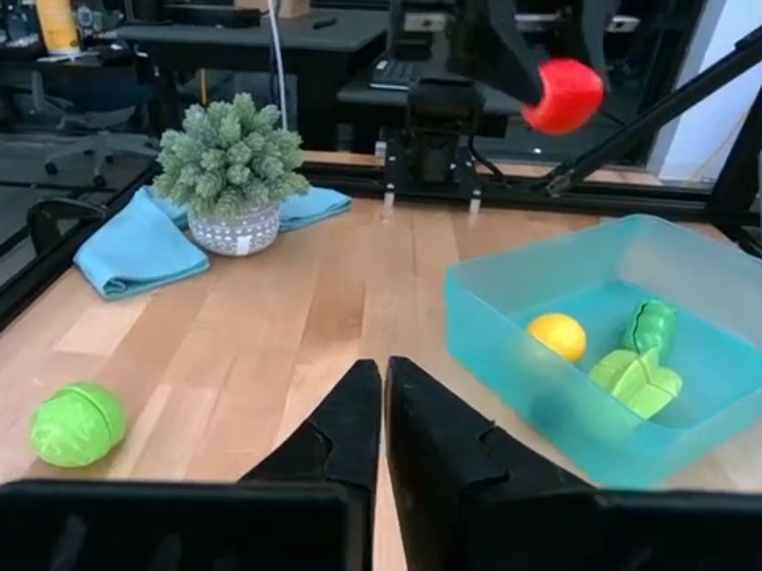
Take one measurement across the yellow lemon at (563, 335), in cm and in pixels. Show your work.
Real span ≈ 3.9 cm
Endpoints: (537, 317), (584, 349)
Apparent span = √((584 - 537)² + (349 - 317)²) = 57 px
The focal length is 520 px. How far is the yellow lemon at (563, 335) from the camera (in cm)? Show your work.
Distance from the camera = focal length · real span / apparent span = 520 · 3.9 / 57 = 35.6 cm
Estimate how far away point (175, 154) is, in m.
0.47
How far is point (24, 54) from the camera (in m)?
1.74
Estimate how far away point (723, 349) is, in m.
0.42
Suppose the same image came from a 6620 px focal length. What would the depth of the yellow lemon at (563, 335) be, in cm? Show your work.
Distance from the camera = focal length · real span / apparent span = 6620 · 3.9 / 57 = 452.9 cm
